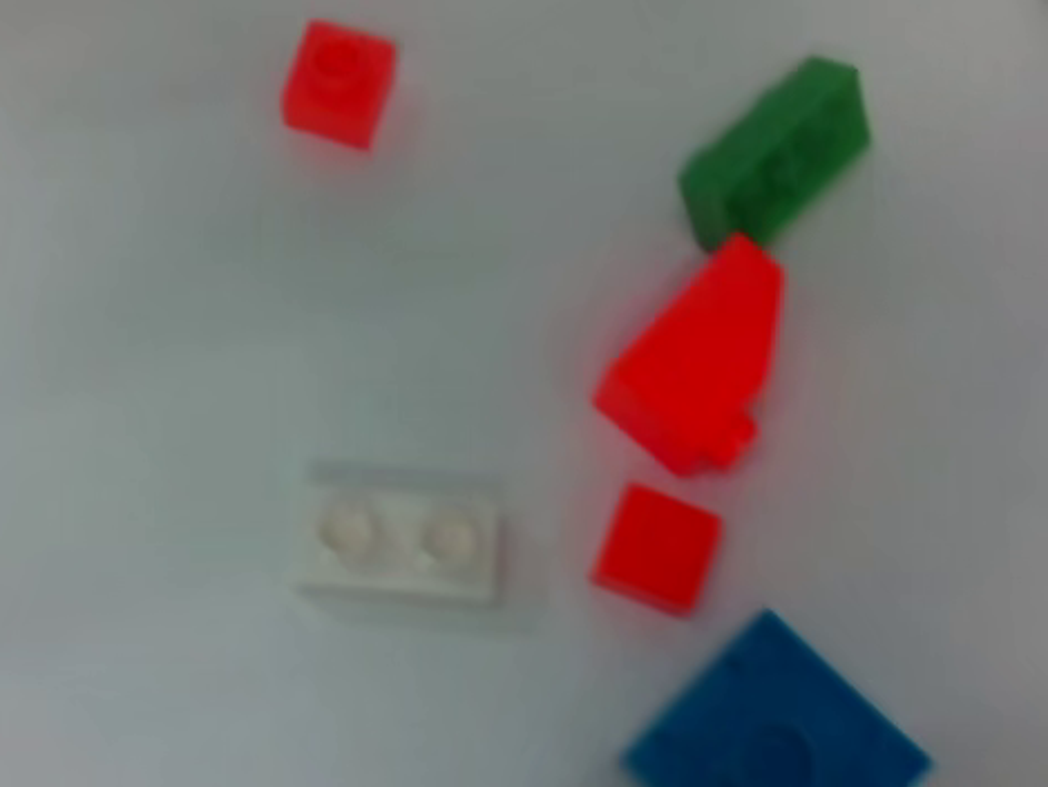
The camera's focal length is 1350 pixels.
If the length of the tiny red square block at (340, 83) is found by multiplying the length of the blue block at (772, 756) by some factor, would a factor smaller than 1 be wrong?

No.

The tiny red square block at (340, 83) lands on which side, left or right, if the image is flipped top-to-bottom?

Left.

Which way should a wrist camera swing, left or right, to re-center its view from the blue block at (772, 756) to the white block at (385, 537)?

Left.

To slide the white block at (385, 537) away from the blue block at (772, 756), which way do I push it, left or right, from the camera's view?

Left.

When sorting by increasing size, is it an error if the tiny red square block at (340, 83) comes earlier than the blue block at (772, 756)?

No.

